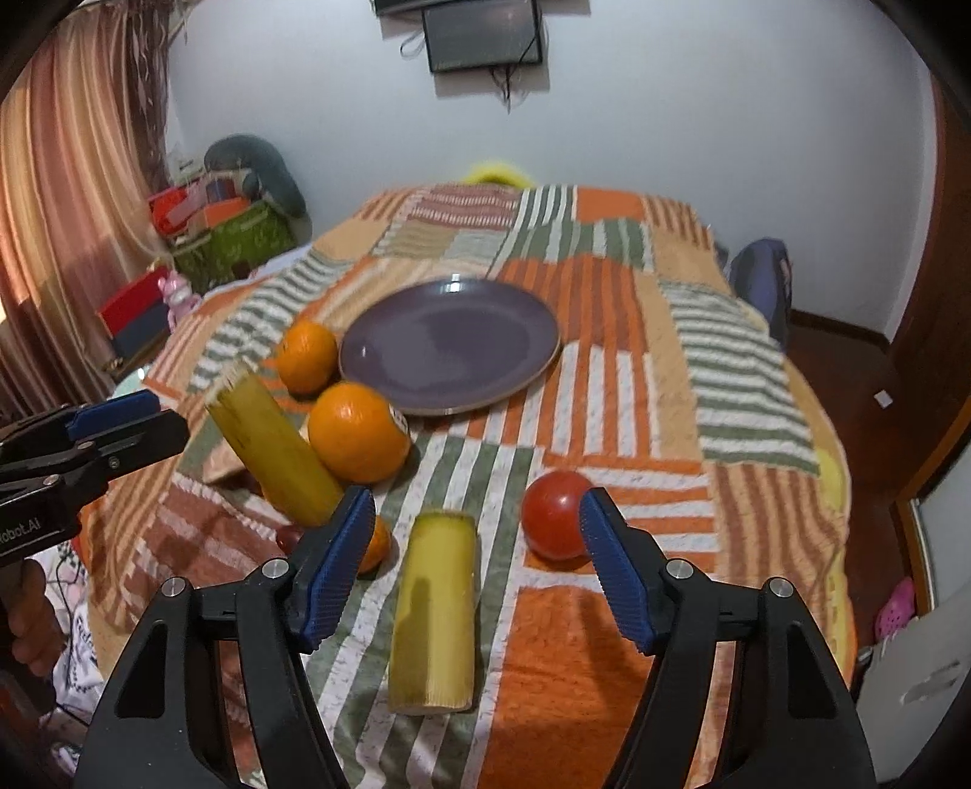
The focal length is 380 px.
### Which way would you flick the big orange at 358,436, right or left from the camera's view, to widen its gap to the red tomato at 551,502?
left

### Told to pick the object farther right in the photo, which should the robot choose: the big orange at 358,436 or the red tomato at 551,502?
the red tomato

